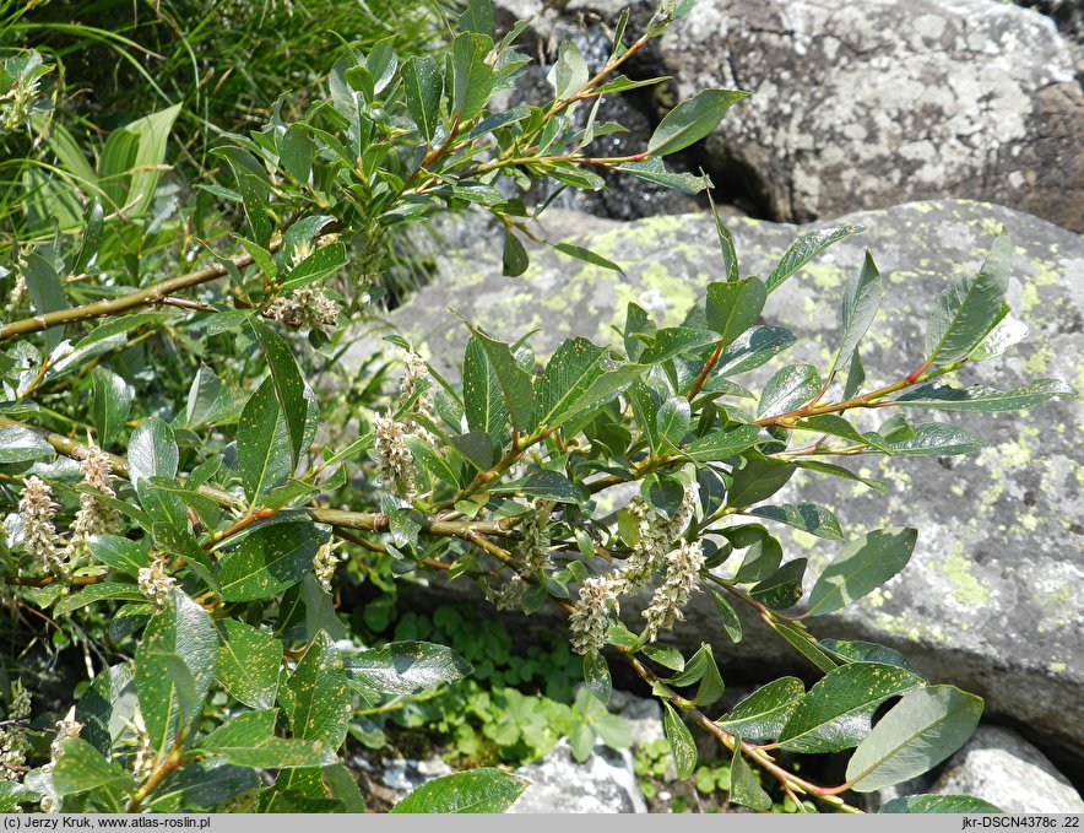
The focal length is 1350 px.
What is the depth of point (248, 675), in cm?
40.4
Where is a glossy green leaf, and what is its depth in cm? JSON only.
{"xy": [914, 737], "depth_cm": 40.5}
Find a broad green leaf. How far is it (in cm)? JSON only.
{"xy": [986, 396], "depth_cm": 45.1}
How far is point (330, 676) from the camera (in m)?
0.387
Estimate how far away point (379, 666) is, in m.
0.466
